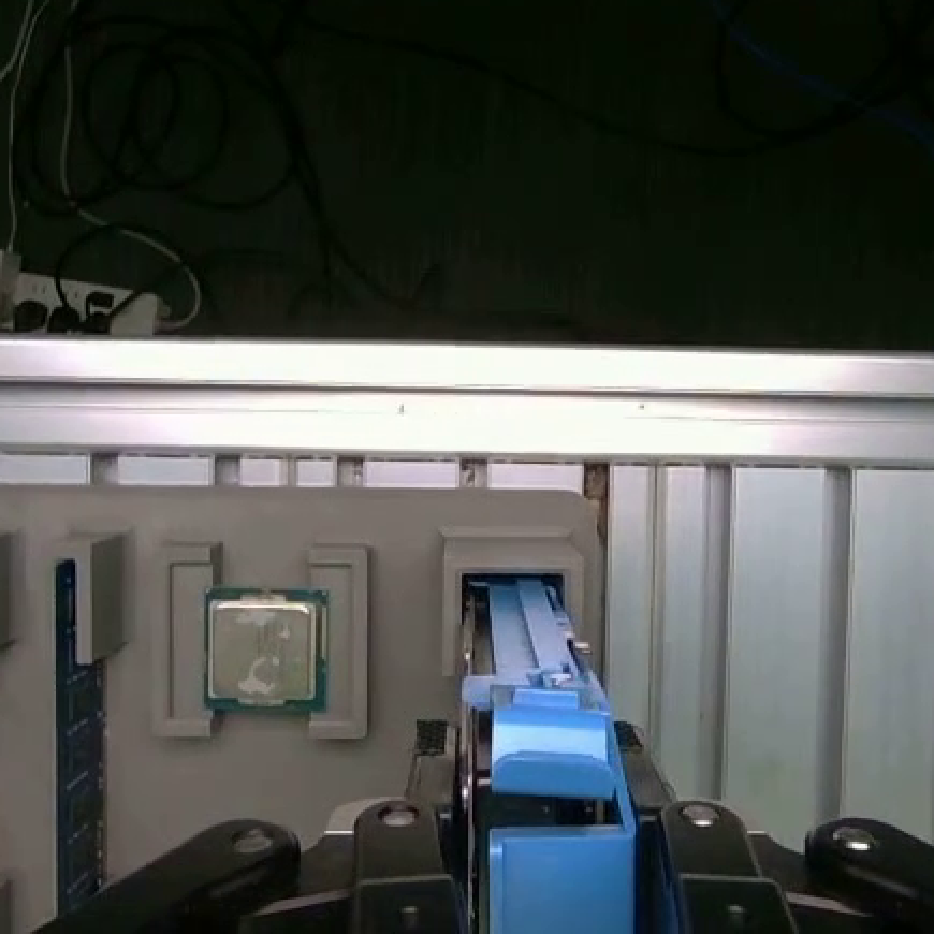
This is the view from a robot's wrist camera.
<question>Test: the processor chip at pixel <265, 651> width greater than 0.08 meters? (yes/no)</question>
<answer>no</answer>
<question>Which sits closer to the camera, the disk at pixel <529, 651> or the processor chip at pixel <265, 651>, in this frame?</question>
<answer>Closer: the disk</answer>
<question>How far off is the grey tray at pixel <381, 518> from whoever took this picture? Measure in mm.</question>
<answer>Somewhere near 266 millimeters.</answer>
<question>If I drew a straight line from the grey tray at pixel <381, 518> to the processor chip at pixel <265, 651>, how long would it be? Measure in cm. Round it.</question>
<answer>Estimated: 5 centimeters.</answer>
